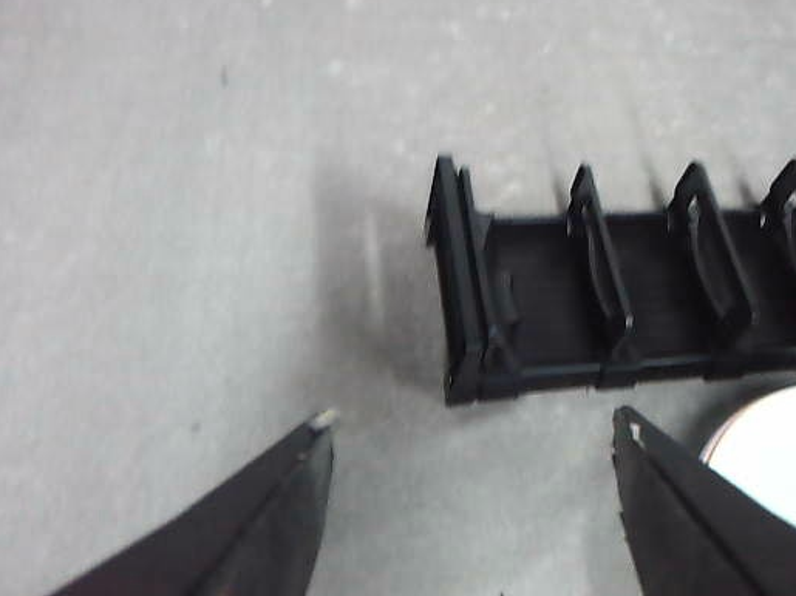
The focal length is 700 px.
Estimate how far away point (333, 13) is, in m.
0.554
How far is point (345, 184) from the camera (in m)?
0.471
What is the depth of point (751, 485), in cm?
39.5
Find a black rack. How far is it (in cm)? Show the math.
Pixel: (581, 297)
Endpoints: (692, 164), (692, 375)
Size in pixels = 375 − 164 = 211 px
Real size ≈ 12.7 cm
Depth = focal length × real size ÷ size in pixels = 700 × 12.7 ÷ 211 = 42.1 cm
